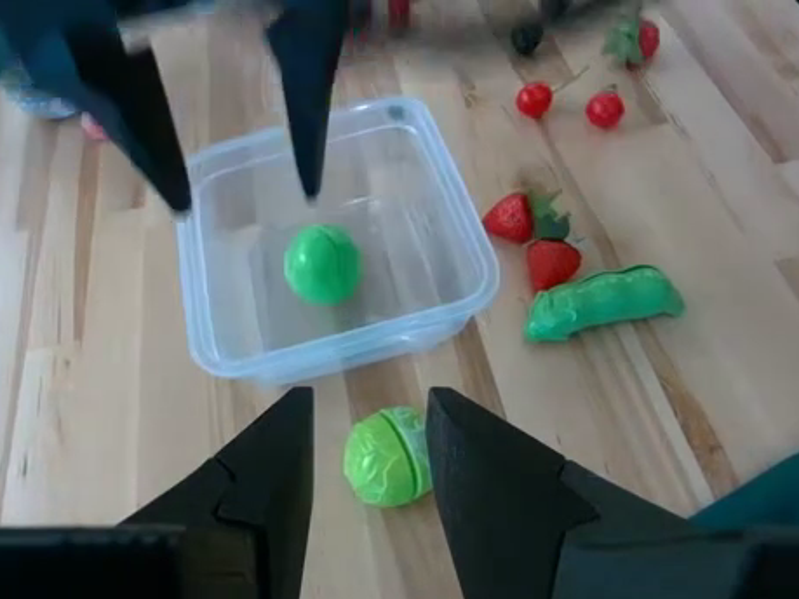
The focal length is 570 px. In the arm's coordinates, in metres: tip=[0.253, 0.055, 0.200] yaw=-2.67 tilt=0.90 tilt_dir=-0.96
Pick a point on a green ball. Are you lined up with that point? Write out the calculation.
Green ball: at (322, 255)
Going straight down, the gripper lands at: (427, 567)
Error right in the image ≈ -0.048 m
Error up in the image ≈ 0.177 m
Image right, in the arm's axes = (cos(yaw), sin(yaw)) = (cos(-2.67), sin(-2.67)) = (-0.891, -0.454)
Image up, in the arm's axes = (-sin(yaw), cos(yaw)) = (0.454, -0.891)
Move = error right × image right + error up × image up = -0.048 × (-0.891, -0.454) + 0.177 × (0.454, -0.891) = (0.123, -0.136) m
New position = tip + move = (0.253, 0.055) + (0.123, -0.136) = (0.376, -0.081) m
Distance to move = √(0.123² + (-0.136)²) = 0.183 m
Lined up (within 0.02 m)? 0.183 ≥ 0.02, so no
